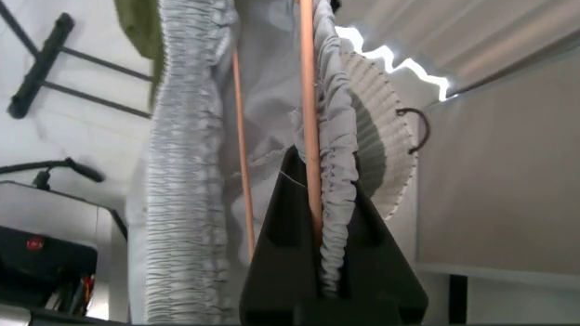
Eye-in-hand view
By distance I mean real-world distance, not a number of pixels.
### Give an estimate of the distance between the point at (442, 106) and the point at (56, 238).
165.6 cm

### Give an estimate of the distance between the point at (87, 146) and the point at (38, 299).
49.1 cm

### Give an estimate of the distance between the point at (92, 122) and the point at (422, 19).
145.1 cm

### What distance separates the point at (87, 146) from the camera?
101.2 cm

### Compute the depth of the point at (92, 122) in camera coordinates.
103.2 cm

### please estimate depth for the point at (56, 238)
72.8 cm

